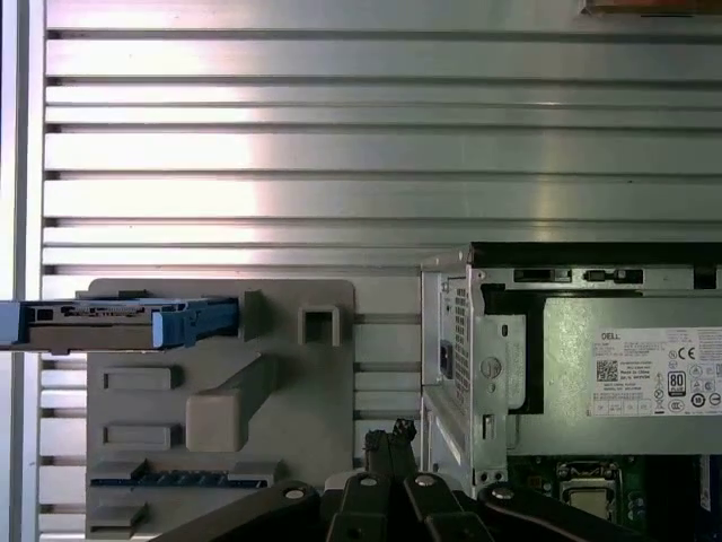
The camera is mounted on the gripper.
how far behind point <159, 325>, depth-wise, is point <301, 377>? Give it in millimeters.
157 millimetres
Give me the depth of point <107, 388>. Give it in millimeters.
359 millimetres
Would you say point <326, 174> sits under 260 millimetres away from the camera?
nope
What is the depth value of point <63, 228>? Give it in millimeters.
372 millimetres
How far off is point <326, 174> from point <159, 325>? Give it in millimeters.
209 millimetres
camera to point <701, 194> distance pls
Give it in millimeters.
373 millimetres
